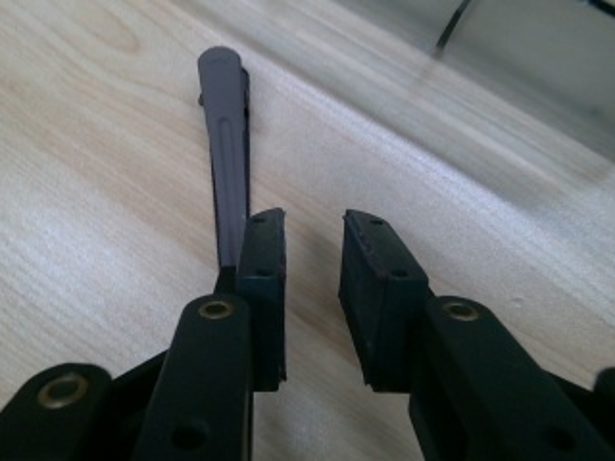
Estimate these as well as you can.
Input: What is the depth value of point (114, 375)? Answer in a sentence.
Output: Along the camera's viewing axis, point (114, 375) is 11.3 cm out.
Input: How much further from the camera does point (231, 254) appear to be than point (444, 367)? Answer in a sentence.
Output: How much farther point (231, 254) is than point (444, 367) from the camera: 5.3 cm.
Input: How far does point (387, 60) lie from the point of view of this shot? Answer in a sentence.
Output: From where the picture was taken, point (387, 60) is about 12.6 cm away.
